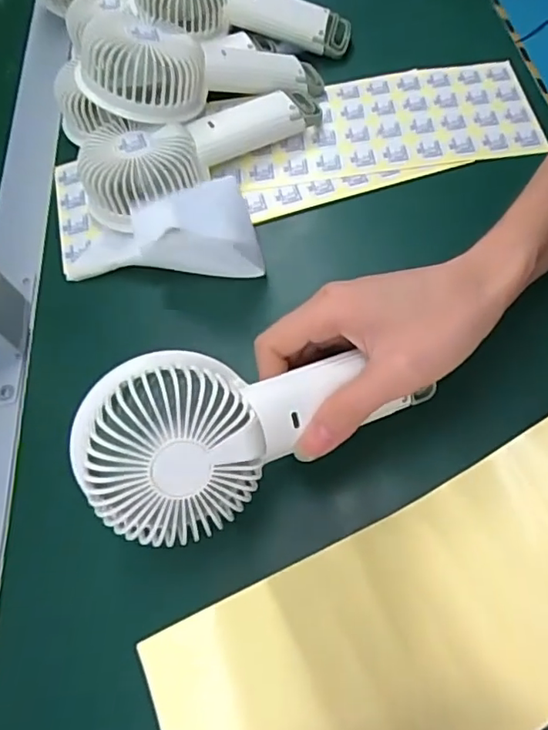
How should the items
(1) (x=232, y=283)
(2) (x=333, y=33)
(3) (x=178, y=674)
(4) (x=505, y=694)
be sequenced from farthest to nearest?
1. (2) (x=333, y=33)
2. (1) (x=232, y=283)
3. (4) (x=505, y=694)
4. (3) (x=178, y=674)

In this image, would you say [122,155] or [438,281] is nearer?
[438,281]

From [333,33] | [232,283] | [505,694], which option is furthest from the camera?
[333,33]

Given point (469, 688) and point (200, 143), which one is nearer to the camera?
point (469, 688)

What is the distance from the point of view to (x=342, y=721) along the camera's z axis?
222mm

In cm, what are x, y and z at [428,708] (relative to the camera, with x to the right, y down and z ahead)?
(6.8, 14.6, 24.4)

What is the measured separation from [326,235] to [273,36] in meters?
0.214

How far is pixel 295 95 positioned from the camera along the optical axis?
43.4cm

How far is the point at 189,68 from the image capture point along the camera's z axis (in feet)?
1.315

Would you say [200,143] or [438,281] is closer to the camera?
[438,281]

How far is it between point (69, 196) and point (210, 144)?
0.380ft

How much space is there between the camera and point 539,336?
1.078 feet

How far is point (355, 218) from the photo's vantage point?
39.5 centimetres

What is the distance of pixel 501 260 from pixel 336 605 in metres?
0.181

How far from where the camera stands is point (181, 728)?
0.214 meters

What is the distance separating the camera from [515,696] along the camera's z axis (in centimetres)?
25.1

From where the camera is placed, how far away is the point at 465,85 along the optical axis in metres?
0.433

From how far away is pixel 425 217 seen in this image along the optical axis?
0.390m

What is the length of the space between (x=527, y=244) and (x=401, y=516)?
0.508ft

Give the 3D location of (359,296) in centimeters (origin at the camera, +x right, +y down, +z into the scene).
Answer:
(4.4, -3.5, 27.3)

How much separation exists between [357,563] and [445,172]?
11.33 inches

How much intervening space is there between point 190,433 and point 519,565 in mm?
176

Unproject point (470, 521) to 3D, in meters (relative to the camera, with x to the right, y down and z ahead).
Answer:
(0.104, 0.081, 0.287)
